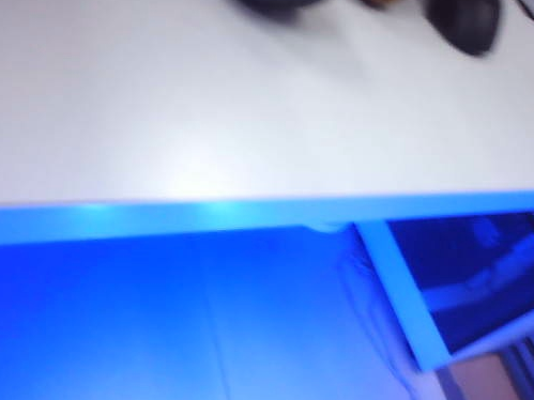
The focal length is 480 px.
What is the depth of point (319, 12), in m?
0.330
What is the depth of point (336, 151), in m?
0.261
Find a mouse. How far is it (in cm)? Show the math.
Location: (463, 2)
Opposite edges: (426, 15), (500, 15)
Apparent size = 500 - 426 = 74 px
Real size ≈ 5.8 cm
Depth = focal length × real size / apparent size = 480 × 5.8 / 74 = 37.6 cm
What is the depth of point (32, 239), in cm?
18.6
